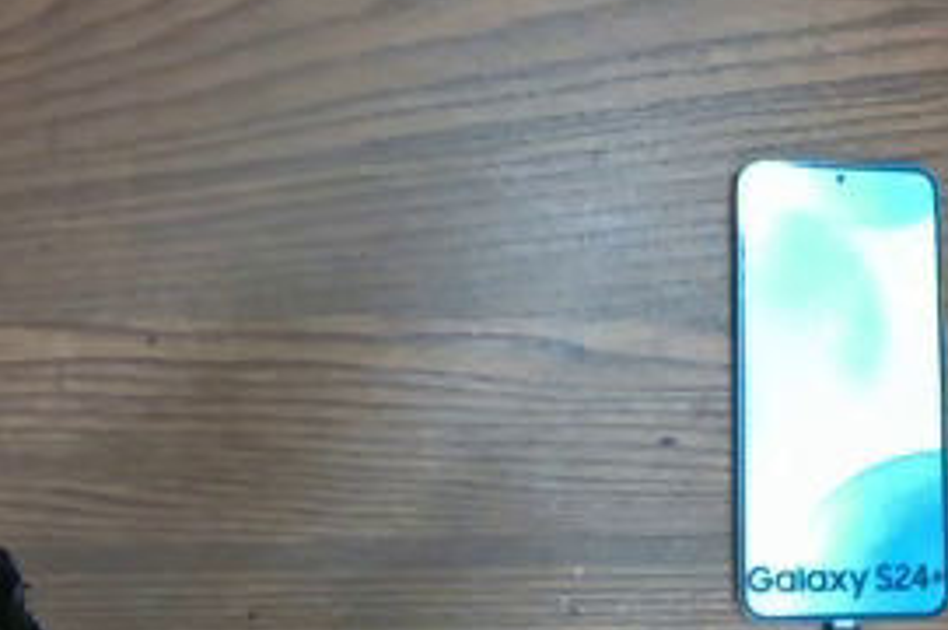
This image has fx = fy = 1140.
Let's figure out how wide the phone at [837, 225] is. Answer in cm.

7.5 centimetres

